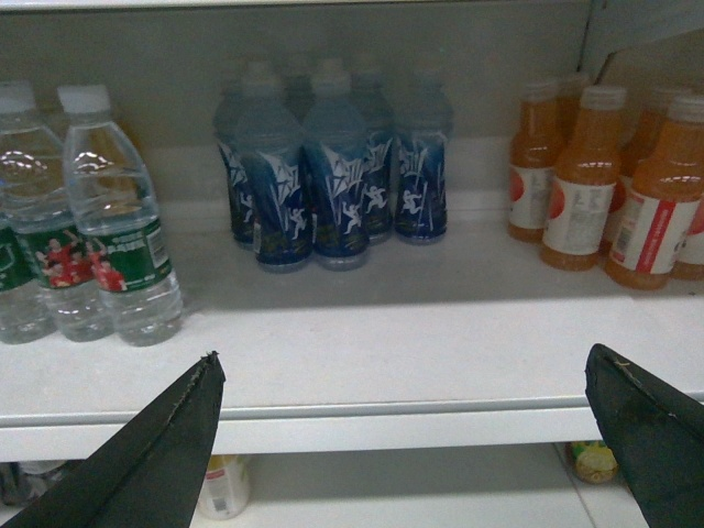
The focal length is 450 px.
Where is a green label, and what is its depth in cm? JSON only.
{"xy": [130, 259], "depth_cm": 36.1}
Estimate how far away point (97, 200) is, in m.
0.339
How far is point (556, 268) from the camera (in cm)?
52.2
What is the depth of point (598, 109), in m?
0.442
